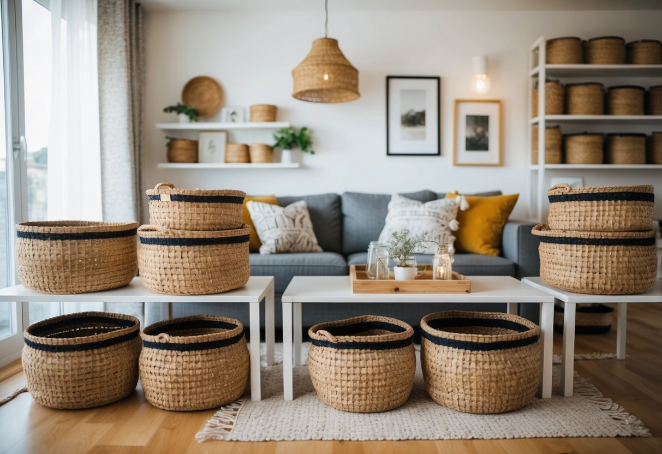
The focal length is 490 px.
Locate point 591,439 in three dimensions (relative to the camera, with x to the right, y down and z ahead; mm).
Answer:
(844, 688, 1574)

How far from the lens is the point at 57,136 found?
8.46 ft

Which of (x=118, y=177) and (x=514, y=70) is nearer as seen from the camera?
(x=118, y=177)

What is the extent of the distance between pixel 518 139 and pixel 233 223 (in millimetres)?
2692

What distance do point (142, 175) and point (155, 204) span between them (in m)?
1.88

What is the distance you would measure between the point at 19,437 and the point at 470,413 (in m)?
1.52

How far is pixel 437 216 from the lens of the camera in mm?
3020

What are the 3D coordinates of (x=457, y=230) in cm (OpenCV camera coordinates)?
(80, 2, 308)

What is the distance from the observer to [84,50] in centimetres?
285

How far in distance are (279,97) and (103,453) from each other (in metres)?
2.80

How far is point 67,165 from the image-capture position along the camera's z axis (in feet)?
8.66

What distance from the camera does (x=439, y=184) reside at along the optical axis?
148 inches

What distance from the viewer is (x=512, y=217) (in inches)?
148

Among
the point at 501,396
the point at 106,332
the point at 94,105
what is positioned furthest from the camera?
the point at 94,105

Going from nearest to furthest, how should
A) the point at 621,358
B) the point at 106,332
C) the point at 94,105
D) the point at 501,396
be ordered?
1. the point at 501,396
2. the point at 106,332
3. the point at 621,358
4. the point at 94,105

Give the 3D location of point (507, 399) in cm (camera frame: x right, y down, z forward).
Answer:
(62, 60, 170)

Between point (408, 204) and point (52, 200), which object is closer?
point (52, 200)

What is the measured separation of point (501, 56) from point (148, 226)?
3.03 metres

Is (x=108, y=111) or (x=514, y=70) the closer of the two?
(x=108, y=111)

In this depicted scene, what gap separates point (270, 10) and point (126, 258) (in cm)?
248

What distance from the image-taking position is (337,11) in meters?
3.66

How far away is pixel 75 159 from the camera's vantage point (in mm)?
2719

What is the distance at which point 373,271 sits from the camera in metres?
2.10
